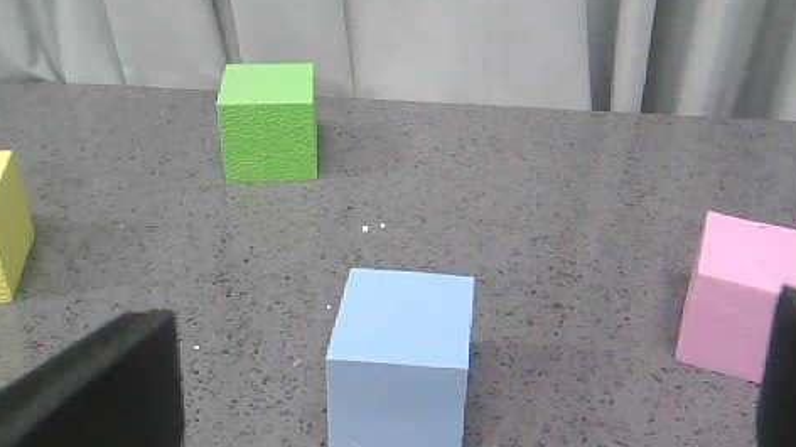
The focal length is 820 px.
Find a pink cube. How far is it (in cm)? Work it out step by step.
Position in the image: (747, 260)
Edge pixels: (739, 376), (777, 226)
Span in the image = √((777 - 739)² + (376 - 226)²) = 155 px
True span ≈ 8.2 cm
Distance from the camera = focal length × true span / span in the image = 820 × 8.2 / 155 = 43.4 cm
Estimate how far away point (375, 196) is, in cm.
56.0
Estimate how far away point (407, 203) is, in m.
0.554
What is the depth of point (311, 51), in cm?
65.4
